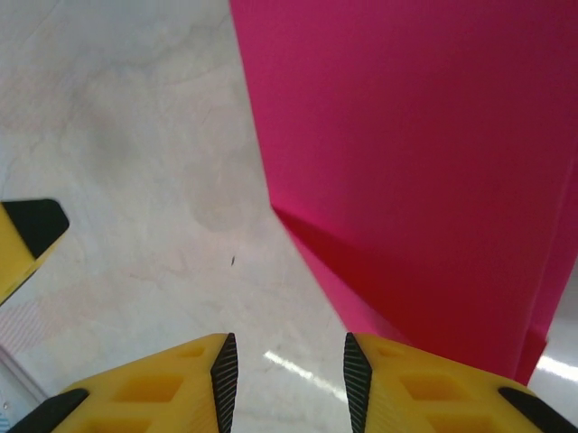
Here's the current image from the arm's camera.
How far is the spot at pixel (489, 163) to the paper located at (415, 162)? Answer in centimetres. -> Close to 1.9 cm.
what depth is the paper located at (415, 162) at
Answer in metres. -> Approximately 0.100 m.
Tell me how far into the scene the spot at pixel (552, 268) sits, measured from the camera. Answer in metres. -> 0.089 m or so.
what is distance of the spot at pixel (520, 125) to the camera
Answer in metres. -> 0.083 m from the camera.
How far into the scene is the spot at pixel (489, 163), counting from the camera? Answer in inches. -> That's 3.5 in.
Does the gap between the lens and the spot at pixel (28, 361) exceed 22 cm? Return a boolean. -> True
